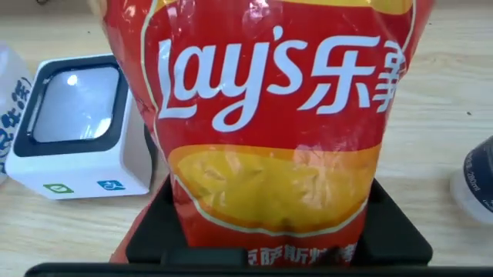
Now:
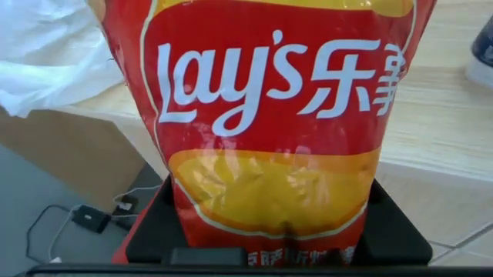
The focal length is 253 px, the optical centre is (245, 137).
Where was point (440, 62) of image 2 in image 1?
[421, 168]
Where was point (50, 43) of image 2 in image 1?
out of view
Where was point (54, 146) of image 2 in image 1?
out of view
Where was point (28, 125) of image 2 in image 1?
out of view
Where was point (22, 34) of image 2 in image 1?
out of view
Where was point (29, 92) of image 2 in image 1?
out of view
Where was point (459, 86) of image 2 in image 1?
[453, 216]
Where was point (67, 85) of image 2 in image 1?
out of view
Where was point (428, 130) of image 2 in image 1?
out of view
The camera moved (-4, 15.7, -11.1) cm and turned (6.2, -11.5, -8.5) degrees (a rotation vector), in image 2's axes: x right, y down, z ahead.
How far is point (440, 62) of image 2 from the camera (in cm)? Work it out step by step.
Match in image 1: (421, 168)
Lens distortion: small
Corrected for the turn = (421, 168) rotated by (-6.2, 11.5, 8.5) degrees = (506, 241)
Shift in y = 241 - 62 = 179 px
Pixels from centre = 241 - 137 = 104 px
Depth = (focal length · move down - pixels from centre · move ahead) / shift = (253 · 15.7 - 104 · (-11.1)) / 179 = (3972.1 - (-1154.4)) / 179 = 5126.5 / 179 = 28.6 cm
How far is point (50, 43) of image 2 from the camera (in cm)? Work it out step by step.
Match in image 1: out of view, so can't triangulate
Depth ≈ 45.2 cm
